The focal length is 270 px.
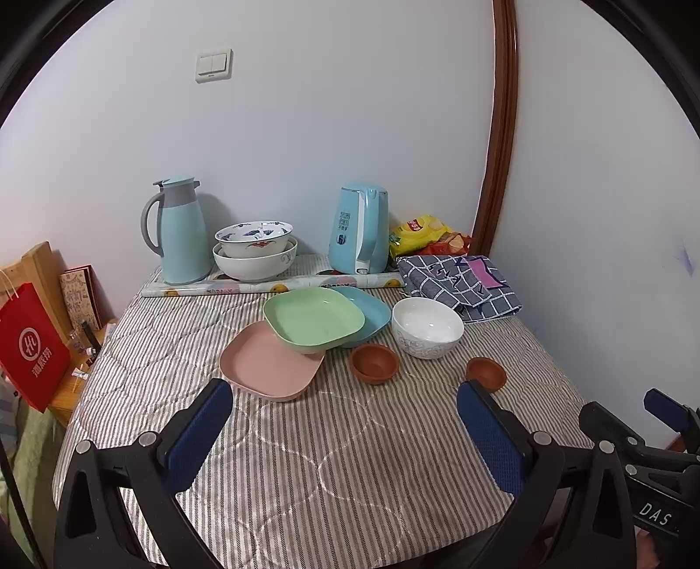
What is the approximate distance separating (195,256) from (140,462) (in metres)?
0.573

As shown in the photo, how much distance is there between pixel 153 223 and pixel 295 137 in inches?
16.53

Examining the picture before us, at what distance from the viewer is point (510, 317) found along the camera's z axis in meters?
0.544

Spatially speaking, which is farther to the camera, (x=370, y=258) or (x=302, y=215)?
(x=302, y=215)

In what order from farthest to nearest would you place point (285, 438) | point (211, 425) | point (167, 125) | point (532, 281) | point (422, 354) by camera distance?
point (532, 281) → point (167, 125) → point (422, 354) → point (285, 438) → point (211, 425)

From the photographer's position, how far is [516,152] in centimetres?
57.2

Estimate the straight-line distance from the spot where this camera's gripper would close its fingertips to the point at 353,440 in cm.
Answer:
21.0

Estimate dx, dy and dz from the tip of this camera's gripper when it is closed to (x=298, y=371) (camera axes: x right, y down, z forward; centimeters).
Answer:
(-6.7, 6.1, 24.1)

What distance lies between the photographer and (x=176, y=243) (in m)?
0.486

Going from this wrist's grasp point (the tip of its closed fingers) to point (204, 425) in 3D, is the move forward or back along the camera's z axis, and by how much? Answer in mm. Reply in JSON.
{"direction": "back", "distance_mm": 50}

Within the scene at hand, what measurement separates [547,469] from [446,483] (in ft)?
0.872

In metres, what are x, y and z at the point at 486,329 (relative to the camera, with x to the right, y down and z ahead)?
(0.291, 0.051, 0.500)

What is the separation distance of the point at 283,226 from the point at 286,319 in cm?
28.4

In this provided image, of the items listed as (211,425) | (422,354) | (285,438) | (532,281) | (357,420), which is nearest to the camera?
(211,425)

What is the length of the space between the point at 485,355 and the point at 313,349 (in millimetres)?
310

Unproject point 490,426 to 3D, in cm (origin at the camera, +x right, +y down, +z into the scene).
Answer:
(5.2, 4.3, 7.9)

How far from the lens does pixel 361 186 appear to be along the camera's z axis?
0.528m

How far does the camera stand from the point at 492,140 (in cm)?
61.0

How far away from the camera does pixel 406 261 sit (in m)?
0.561

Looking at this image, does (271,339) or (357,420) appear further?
(271,339)

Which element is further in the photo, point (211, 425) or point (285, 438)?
point (285, 438)

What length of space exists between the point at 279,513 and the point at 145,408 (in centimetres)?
23.4

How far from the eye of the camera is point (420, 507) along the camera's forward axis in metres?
0.225

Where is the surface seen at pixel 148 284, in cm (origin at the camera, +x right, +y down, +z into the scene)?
(-46.9, -4.8, 51.5)

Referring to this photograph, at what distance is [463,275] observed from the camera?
0.570 meters

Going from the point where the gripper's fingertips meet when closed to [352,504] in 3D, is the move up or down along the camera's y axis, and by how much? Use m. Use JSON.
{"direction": "down", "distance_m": 0.177}

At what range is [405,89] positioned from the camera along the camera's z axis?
51.7 centimetres
